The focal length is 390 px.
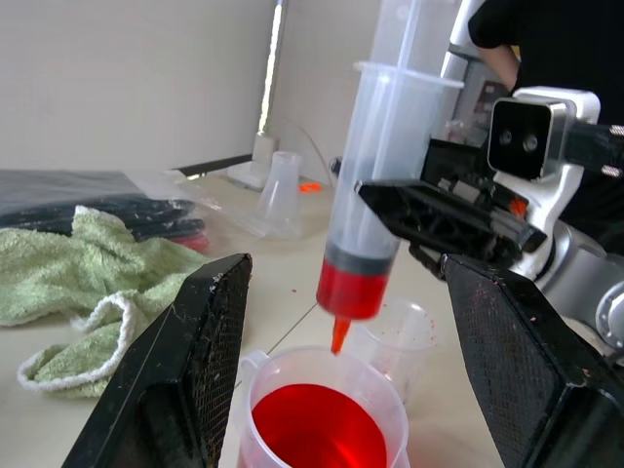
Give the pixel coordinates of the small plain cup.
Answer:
[395, 335]

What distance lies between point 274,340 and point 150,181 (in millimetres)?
300

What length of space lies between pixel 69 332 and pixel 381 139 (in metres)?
0.343

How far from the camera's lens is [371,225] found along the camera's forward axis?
187mm

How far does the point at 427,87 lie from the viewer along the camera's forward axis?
169 mm

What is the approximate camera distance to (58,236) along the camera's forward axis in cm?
38.4

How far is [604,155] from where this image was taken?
0.170 m

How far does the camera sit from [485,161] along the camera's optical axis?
0.217 metres

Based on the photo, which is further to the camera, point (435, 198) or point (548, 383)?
point (435, 198)

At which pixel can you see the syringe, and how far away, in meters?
(363, 229), 0.189 meters

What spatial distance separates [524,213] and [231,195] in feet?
2.014

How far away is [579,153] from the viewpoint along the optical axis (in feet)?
0.589

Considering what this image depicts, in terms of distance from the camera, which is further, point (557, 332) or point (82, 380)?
point (82, 380)

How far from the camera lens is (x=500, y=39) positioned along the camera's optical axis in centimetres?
93.5

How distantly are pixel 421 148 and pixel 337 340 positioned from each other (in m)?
0.125

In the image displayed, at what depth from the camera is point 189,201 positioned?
0.510 metres

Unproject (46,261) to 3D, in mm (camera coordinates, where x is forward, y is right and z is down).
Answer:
(375, -261, 25)

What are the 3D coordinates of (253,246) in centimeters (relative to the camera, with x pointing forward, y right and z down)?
(58.7, -8.8, 1.5)

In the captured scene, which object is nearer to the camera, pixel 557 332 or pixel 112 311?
pixel 557 332
